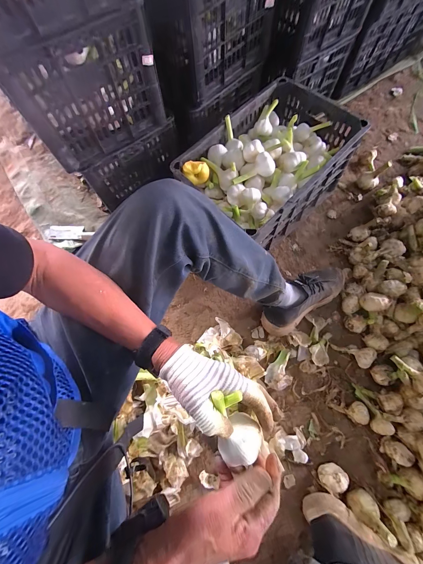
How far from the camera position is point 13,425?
0.609ft

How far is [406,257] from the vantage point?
604mm

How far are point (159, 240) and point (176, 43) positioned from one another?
50.4 centimetres

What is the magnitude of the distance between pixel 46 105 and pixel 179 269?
42.7 centimetres

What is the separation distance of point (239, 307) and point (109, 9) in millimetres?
662

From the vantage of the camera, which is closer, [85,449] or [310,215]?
[85,449]

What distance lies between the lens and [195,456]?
0.55 m

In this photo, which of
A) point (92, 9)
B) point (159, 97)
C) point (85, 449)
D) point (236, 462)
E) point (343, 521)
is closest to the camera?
point (236, 462)

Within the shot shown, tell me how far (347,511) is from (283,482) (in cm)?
13.0

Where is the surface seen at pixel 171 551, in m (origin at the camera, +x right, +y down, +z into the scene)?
(-0.040, 0.269, 0.227)

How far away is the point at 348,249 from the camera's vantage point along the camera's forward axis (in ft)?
2.29

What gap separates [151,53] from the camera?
459mm

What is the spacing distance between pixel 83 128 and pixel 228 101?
0.43 metres

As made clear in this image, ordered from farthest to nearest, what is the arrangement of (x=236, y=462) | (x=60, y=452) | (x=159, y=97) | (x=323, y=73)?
1. (x=323, y=73)
2. (x=159, y=97)
3. (x=236, y=462)
4. (x=60, y=452)

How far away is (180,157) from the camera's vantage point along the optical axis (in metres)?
0.57

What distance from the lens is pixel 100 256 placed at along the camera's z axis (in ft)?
1.15

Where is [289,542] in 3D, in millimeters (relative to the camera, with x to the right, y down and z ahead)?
(169, 567, 495)

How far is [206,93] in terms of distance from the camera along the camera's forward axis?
608 millimetres

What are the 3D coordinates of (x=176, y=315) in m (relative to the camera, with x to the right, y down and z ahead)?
(-0.103, 0.098, 0.673)

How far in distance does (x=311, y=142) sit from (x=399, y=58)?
0.81 m

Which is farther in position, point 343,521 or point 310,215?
point 310,215

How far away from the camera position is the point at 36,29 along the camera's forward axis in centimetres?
35.0

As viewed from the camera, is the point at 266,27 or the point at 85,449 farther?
the point at 266,27
